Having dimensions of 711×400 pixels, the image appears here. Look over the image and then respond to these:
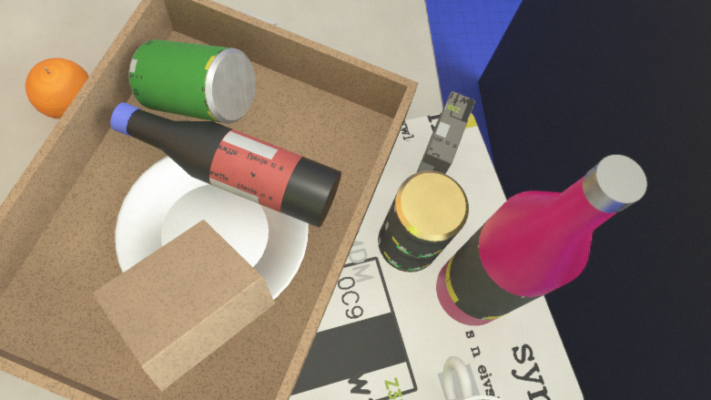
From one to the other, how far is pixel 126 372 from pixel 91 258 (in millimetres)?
118

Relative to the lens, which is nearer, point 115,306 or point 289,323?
point 115,306

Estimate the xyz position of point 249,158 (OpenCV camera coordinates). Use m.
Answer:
(-0.100, -0.039, 0.553)

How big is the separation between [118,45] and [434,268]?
39.6cm

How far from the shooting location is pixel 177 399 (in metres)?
0.54

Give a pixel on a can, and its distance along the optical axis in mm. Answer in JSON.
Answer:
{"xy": [422, 220], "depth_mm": 503}

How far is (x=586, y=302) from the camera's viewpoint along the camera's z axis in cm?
96.8

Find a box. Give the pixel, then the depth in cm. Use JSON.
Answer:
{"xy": [447, 134], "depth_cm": 59.3}

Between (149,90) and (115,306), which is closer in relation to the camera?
(115,306)

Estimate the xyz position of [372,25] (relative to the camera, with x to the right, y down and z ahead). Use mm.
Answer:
(22, -216, 719)

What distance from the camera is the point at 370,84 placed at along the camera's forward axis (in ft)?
2.06

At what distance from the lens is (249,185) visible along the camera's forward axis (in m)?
0.56

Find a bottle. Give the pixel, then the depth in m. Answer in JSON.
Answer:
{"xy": [238, 163], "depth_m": 0.553}

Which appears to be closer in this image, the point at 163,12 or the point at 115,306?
the point at 115,306

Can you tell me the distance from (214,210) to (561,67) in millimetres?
689

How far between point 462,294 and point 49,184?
1.332ft

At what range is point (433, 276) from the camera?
2.011ft

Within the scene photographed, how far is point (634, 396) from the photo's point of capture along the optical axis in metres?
0.85

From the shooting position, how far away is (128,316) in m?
0.49

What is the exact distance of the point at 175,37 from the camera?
2.232ft
